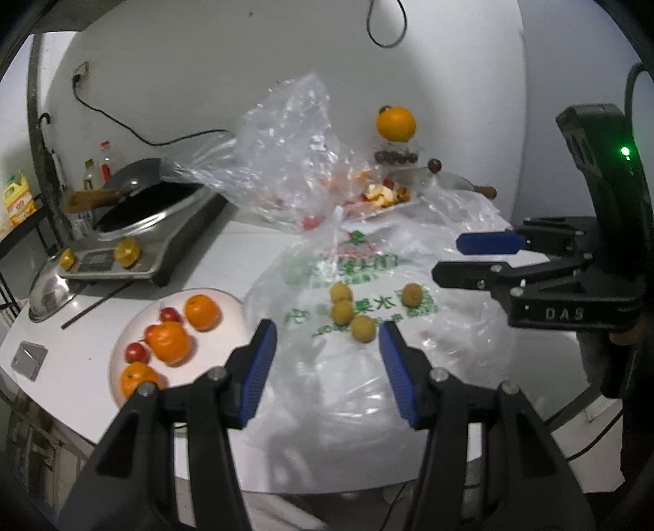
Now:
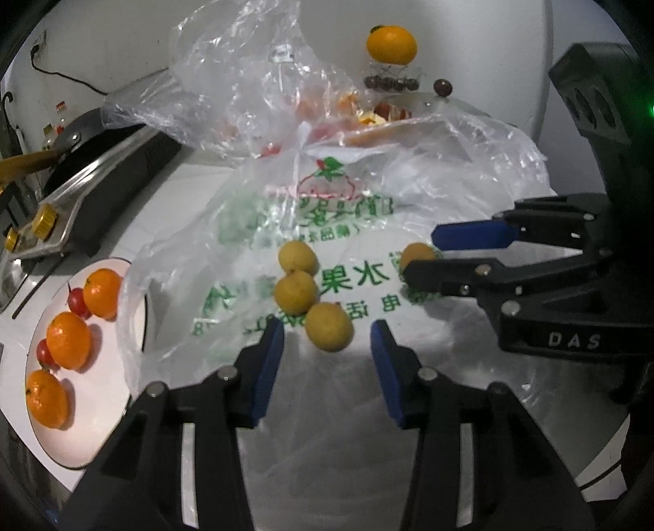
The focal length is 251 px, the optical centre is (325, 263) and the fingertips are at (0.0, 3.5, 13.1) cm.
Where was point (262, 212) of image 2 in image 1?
[314, 265]
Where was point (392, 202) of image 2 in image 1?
[397, 258]
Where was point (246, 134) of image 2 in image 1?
[292, 206]
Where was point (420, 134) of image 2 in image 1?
[413, 212]
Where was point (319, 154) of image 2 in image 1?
[349, 228]
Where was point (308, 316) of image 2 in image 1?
[351, 325]
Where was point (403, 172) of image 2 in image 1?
[403, 238]
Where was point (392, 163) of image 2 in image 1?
[396, 232]
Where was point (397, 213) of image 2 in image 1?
[399, 265]
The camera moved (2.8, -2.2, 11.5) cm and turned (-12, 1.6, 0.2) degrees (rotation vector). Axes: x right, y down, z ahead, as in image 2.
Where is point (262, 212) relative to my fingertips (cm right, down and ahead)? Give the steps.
Same point in image 1: (314, 265)
Lens distortion: small
Corrected for the turn = (314, 265) rotated by (12, -1.6, -0.2) degrees = (307, 212)
Disparity in x = 307 - 262 = 45 px
Pixels from centre = 307 - 325 = -18 px
Depth = (focal length · move right - pixels from centre · move ahead) / disparity = (251 · 2.8 - (-18) · 11.5) / 45 = (702.8 - (-207)) / 45 = 909.8 / 45 = 20.2 cm
Right of the camera ≈ -5.3 cm
Down from the camera ≈ -4.3 cm
From the fingertips = (right, down, depth) - fingertips = (-5.3, -4.3, 20.2) - (0.0, 3.5, 13.1) = (-5.3, -7.8, 7.1) cm
Between the fingers? no
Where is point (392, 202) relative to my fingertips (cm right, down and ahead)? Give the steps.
Same point in image 1: (397, 258)
Lens distortion: small
Corrected for the turn = (397, 258) rotated by (12, -1.6, -0.2) degrees = (391, 204)
Disparity in y = 204 - 202 = 2 px, too small to triangulate
Estimated depth ≈ 21.3 cm
Right of the camera ≈ 5.9 cm
Down from the camera ≈ -5.5 cm
From the fingertips = (right, down, depth) - fingertips = (5.9, -5.5, 21.3) - (0.0, 3.5, 13.1) = (5.9, -9.0, 8.2) cm
Between the fingers? no
